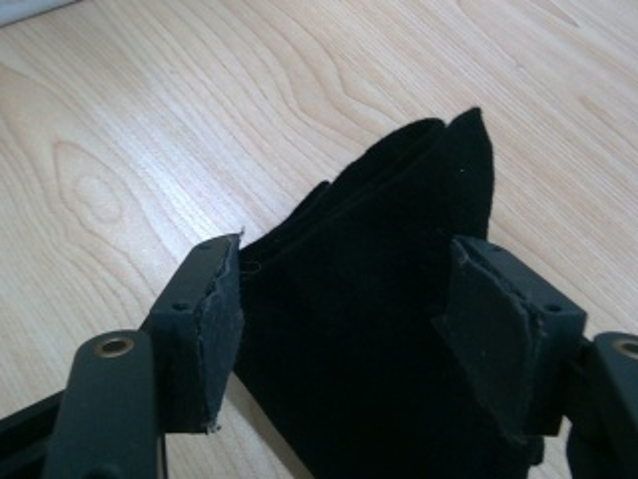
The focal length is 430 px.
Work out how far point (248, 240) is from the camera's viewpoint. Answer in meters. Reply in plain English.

The depth of point (248, 240) is 0.164 meters.

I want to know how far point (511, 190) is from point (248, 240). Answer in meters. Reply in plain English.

The direct distance between point (511, 190) and point (248, 240) works out to 0.119 meters.

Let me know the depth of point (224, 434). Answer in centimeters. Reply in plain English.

In this image, the depth of point (224, 434) is roughly 13.2 centimeters.

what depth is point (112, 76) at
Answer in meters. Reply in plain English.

In this image, the depth of point (112, 76) is roughly 0.190 meters.

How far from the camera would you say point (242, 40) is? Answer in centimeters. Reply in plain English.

In this image, the depth of point (242, 40) is roughly 21.3 centimeters.

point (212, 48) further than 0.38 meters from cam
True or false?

False.

